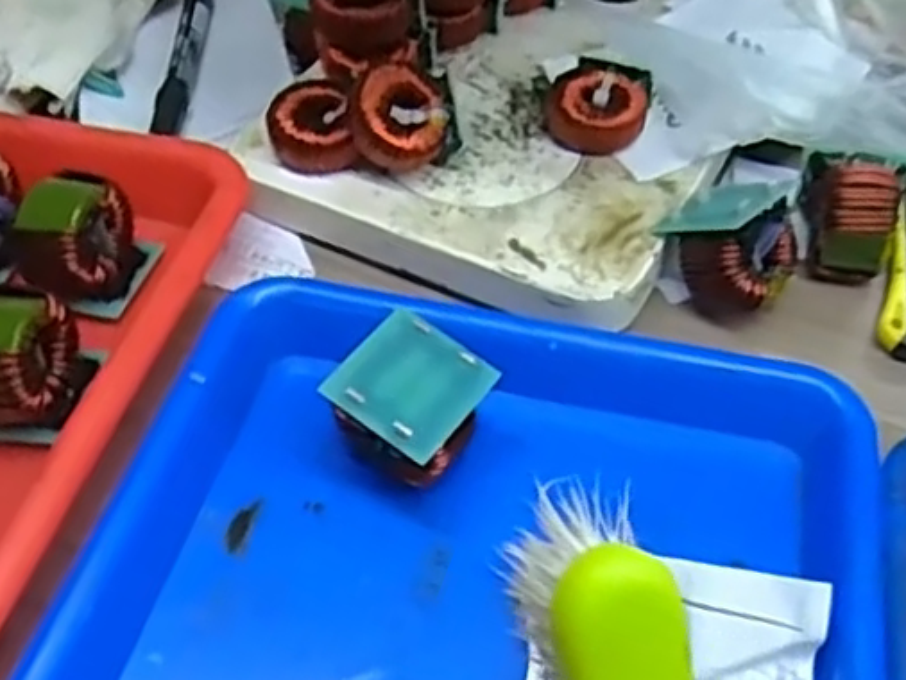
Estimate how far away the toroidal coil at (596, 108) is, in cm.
46.9
